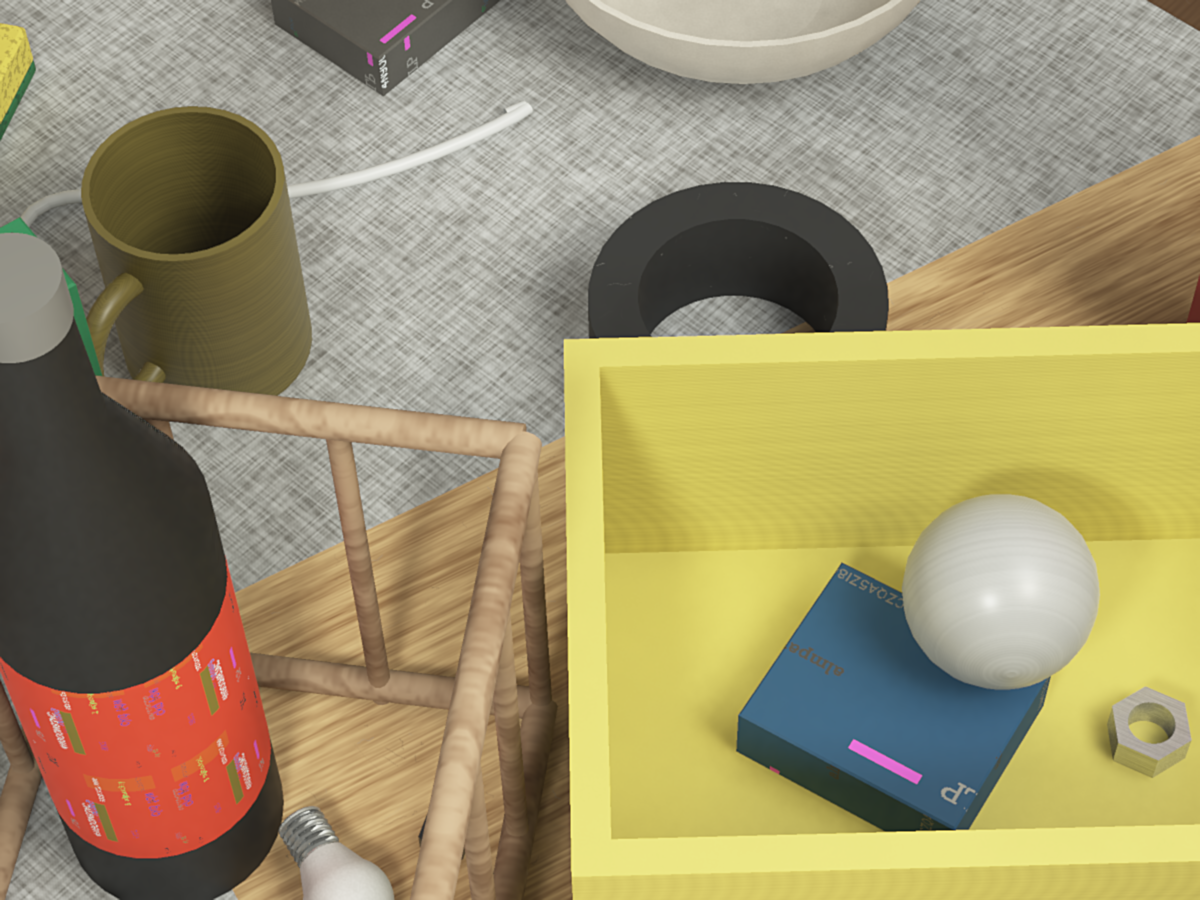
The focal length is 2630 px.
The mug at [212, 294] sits 96.4cm from the camera.
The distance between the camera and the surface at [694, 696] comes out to 94.7cm.
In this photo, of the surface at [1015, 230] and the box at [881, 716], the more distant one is the surface at [1015, 230].
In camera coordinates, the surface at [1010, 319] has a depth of 104.6cm.
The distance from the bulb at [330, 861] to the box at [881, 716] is 19.5cm.
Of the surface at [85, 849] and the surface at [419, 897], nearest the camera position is the surface at [419, 897].
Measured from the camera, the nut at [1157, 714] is 93.2cm away.
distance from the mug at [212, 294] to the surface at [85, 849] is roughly 20.9cm
